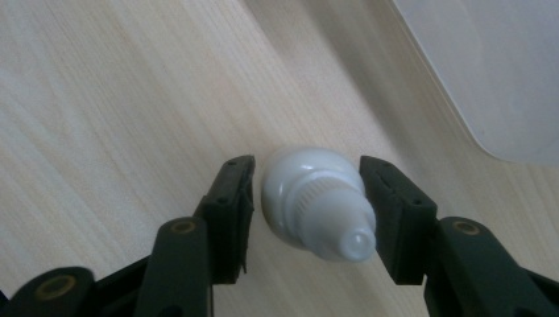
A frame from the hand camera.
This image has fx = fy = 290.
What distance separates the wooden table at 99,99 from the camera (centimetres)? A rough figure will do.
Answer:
12
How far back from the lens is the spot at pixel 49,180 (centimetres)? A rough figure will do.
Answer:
12
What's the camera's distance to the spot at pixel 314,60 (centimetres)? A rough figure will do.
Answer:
13
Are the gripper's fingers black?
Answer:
Yes, the gripper's fingers are black.
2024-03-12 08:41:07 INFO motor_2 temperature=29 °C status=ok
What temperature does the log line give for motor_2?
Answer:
29 °C
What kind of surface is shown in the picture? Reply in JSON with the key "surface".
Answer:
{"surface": "light wood-grain surface"}
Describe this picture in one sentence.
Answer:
A small white bottle with a ridged cap stands between the black fingers of a gripper, above a pale wood-grain surface, with part of a light grey or whitish object in the top right corner.
